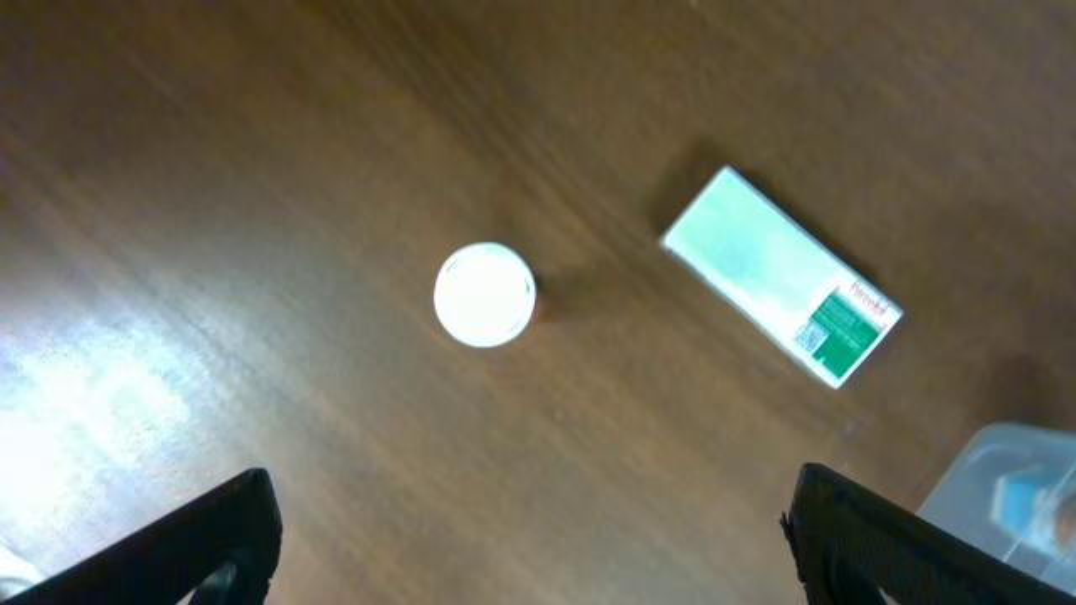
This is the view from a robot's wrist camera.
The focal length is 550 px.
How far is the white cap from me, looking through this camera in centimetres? ~18.7cm
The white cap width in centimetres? ~3.5cm
